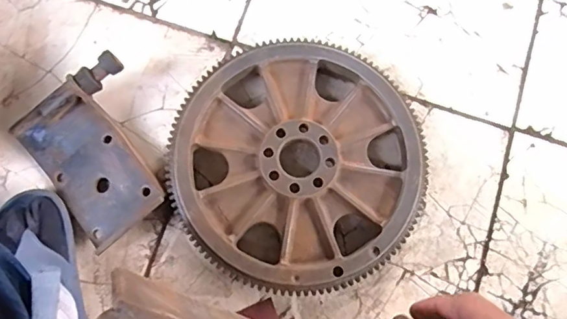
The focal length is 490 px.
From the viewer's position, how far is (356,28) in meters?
0.696

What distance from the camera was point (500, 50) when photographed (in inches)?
27.13

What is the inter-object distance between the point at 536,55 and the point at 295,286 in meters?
0.467

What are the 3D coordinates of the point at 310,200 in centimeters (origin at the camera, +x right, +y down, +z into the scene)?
(3.3, 5.0, 60.1)

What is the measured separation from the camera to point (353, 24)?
69.7cm

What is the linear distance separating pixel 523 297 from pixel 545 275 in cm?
4.1

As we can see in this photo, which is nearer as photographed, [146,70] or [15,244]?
[15,244]

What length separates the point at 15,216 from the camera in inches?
23.04

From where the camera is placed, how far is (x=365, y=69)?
634mm

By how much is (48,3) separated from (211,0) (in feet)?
0.763

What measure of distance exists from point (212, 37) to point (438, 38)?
321 mm

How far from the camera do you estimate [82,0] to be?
27.67 inches

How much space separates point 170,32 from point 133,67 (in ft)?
0.245

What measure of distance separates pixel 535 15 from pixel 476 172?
0.818 ft

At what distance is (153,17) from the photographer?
0.701m

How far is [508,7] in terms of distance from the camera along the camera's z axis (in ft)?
2.310

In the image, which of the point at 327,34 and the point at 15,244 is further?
the point at 327,34

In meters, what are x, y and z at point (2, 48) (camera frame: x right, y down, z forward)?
(-0.389, -0.154, 0.678)

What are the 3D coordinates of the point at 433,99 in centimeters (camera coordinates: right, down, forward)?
(20.7, -8.3, 67.7)

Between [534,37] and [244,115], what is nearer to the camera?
[244,115]

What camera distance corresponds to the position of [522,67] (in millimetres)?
682
